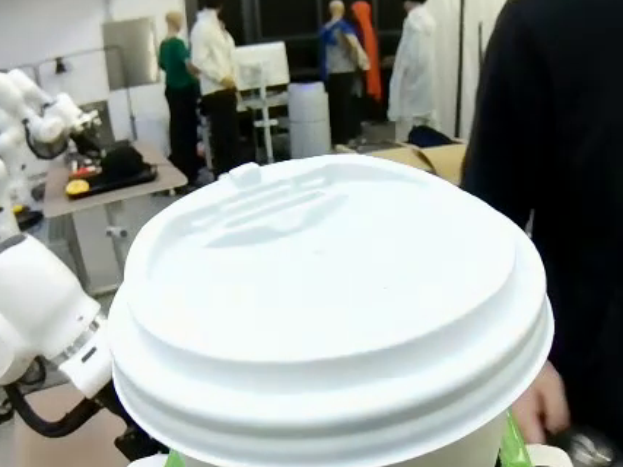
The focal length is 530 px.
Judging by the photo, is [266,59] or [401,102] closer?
[401,102]

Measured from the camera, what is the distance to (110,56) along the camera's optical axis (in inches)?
224.45

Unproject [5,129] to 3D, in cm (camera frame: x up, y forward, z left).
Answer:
(57.3, 244.7, 161.1)

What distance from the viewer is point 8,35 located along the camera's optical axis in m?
5.009

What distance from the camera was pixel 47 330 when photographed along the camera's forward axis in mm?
505

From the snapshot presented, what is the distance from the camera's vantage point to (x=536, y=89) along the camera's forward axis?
1.522 feet

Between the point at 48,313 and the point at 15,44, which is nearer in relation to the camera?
the point at 48,313

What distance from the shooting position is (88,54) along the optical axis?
556.6 cm

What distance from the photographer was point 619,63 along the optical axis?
39.8 cm

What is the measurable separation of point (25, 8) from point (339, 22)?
3.538m

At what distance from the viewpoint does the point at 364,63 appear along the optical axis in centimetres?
557.1

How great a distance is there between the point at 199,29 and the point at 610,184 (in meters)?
4.134

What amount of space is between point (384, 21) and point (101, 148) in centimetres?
563.1

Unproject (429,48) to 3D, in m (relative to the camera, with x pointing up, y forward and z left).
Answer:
(1.325, 3.578, -0.830)

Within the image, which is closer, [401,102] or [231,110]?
[401,102]

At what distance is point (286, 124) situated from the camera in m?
5.153

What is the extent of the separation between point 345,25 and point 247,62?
1.246m
